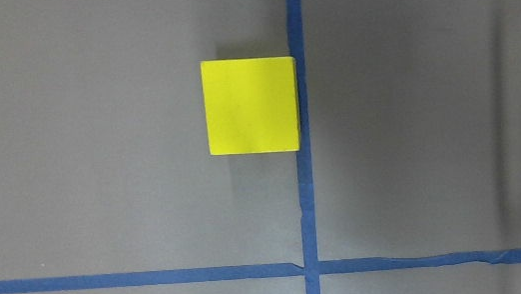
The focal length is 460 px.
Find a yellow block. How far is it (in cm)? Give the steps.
Pixel: (250, 93)
Endpoints: (248, 59), (253, 152)
Size in the image = sqrt((253 - 248)^2 + (152 - 59)^2) = 93 px
Physical size ≈ 5.0 cm
Distance = focal length * physical size / size in the image = 460 * 5.0 / 93 = 24.7 cm
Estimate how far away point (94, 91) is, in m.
0.295
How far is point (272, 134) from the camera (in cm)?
25.3
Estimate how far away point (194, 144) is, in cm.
30.4
